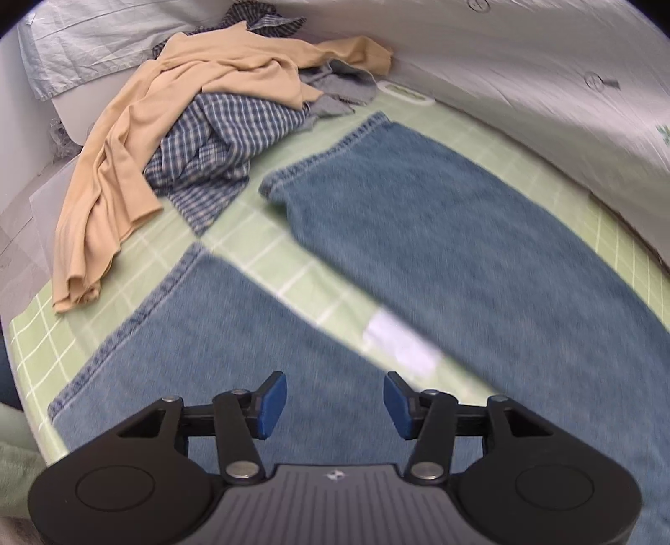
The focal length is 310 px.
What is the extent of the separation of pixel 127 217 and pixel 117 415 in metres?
0.20

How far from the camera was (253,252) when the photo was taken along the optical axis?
25.5 centimetres

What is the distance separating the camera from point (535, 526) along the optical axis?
37 millimetres

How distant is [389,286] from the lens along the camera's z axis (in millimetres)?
239

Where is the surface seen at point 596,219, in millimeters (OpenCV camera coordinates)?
(365, -122, 313)

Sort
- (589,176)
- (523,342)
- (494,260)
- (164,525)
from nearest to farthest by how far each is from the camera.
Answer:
(164,525) < (523,342) < (494,260) < (589,176)

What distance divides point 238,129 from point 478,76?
34.2 cm

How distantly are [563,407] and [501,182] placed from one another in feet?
0.83

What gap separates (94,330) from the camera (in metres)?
0.22

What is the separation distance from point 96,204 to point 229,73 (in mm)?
215

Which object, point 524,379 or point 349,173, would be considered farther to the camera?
point 349,173

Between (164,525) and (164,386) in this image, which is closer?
(164,525)

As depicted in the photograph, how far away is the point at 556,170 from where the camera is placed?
35.0 centimetres

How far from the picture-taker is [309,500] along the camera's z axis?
0.170ft

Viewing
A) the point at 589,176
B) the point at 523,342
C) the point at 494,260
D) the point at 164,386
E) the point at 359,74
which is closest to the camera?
the point at 164,386

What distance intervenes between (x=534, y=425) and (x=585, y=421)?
194 millimetres

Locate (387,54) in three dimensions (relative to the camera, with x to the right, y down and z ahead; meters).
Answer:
(0.081, -0.399, 0.373)

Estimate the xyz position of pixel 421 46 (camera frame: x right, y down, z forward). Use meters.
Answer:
(0.130, -0.393, 0.339)

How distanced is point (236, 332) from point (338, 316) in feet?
0.25

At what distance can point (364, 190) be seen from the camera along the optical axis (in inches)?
11.12

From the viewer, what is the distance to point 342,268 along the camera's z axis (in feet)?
0.81

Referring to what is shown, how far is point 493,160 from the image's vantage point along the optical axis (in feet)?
1.11

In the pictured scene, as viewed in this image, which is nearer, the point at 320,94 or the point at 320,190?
the point at 320,190
